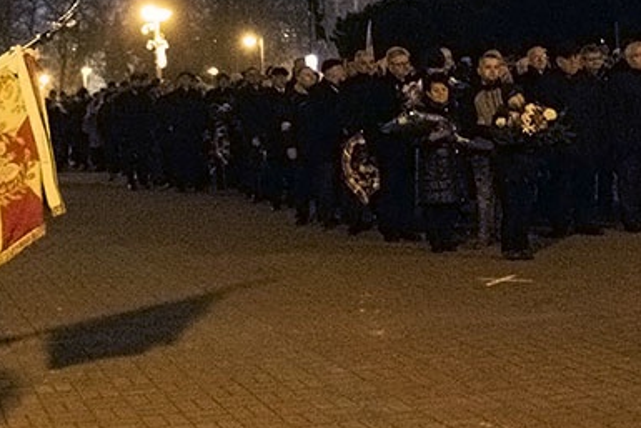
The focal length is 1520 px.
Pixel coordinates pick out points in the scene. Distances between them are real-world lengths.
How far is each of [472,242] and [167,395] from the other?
7.39m

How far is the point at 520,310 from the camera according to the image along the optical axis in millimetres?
11215

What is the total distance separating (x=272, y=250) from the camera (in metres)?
16.0

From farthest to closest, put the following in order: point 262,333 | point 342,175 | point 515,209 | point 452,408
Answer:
1. point 342,175
2. point 515,209
3. point 262,333
4. point 452,408

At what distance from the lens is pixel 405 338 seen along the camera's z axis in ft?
33.6

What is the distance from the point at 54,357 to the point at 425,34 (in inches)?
812

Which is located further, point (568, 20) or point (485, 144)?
point (568, 20)

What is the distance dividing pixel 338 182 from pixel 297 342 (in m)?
7.49

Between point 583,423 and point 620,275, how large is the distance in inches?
208

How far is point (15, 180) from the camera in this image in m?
8.71

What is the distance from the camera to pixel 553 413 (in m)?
7.95

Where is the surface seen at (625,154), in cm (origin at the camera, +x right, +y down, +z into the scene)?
(309, -61, 1600)

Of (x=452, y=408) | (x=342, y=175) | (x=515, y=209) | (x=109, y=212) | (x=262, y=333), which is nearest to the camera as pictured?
(x=452, y=408)

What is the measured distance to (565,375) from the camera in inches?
350

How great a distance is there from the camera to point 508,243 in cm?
1427

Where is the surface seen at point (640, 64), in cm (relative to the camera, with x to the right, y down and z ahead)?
(324, -153, 1599)

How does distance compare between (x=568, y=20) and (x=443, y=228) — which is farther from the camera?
(x=568, y=20)

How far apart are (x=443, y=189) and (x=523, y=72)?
1.81 meters

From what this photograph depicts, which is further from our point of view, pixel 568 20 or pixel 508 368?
pixel 568 20

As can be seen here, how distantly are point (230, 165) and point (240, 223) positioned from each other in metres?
5.53

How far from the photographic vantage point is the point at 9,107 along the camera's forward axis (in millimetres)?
8603

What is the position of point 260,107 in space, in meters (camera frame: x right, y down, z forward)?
(-0.86, -1.53, 21.82)

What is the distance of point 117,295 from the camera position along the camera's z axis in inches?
509
